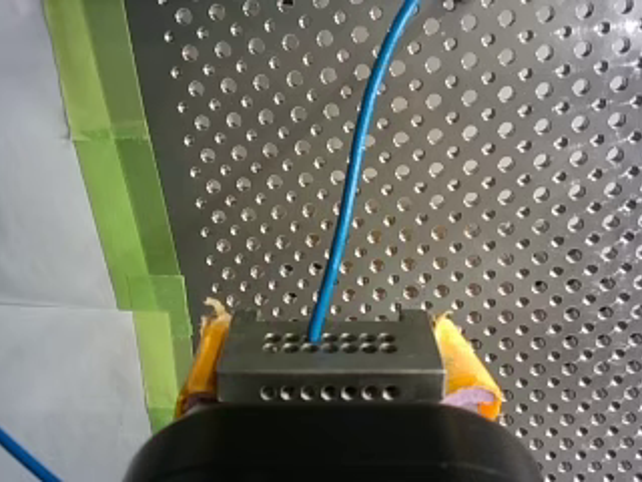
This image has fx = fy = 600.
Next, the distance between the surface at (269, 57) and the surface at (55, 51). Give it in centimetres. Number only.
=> 13.1
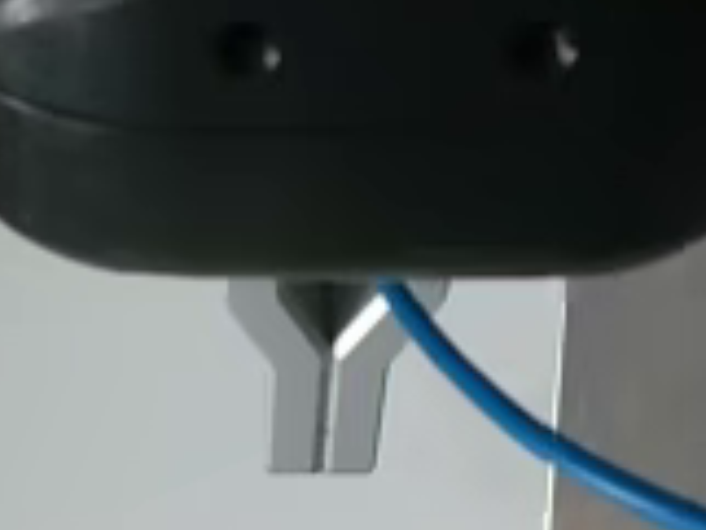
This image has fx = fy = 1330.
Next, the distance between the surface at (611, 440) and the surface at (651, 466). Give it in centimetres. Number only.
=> 1.3
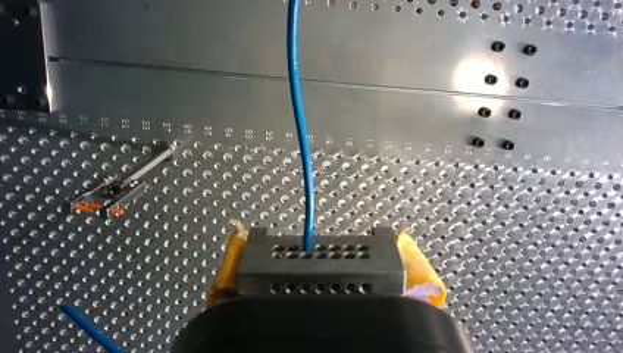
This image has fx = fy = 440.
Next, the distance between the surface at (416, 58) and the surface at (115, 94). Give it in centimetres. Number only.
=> 28.8
